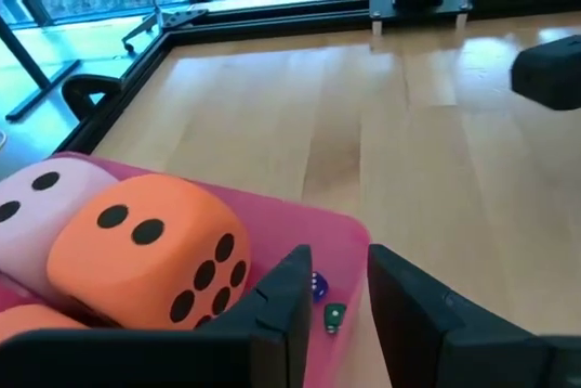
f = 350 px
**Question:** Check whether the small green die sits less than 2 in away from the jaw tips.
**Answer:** no

